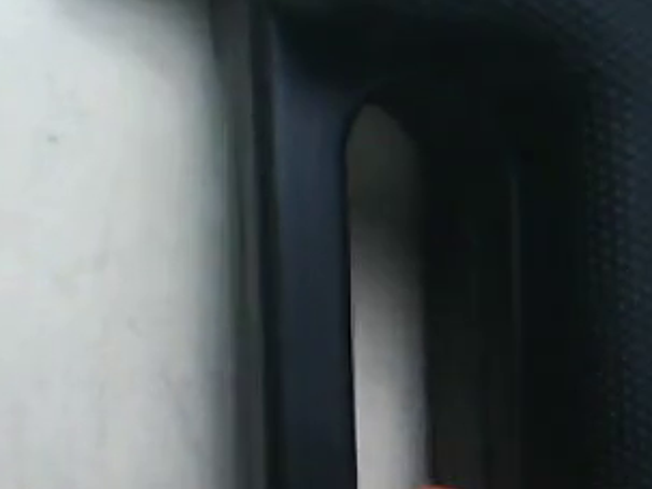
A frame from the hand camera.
<question>Estimate the camera's range to the spot at 607,78.</question>
<answer>14.0 cm.</answer>
<question>If I'm looking through this camera, how far away is the spot at 605,46?</question>
<answer>14.0 cm.</answer>
<question>What is the depth separation between the spot at 605,154 and the spot at 414,171, the farther of the two?</question>
<answer>4.2 cm.</answer>
<question>Give me the range from the camera to the spot at 63,26.</question>
<answer>16.8 cm.</answer>
